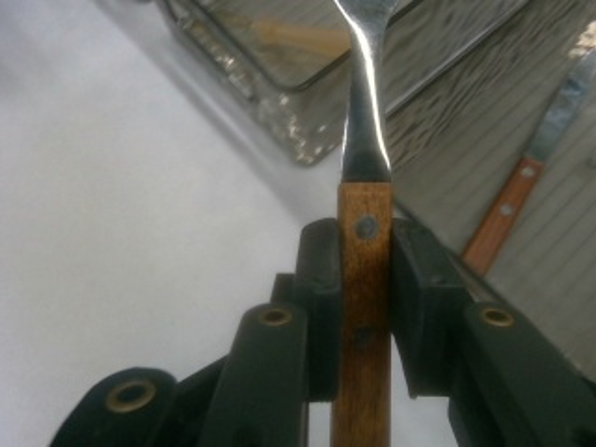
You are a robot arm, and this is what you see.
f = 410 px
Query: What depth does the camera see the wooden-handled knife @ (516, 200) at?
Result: Around 21.9 centimetres.
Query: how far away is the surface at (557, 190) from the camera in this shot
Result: The surface at (557, 190) sits about 22.3 centimetres away.
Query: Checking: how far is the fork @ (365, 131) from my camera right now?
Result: It's roughly 8.4 centimetres from the lens.
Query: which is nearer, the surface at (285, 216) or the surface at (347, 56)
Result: The surface at (347, 56), I think.
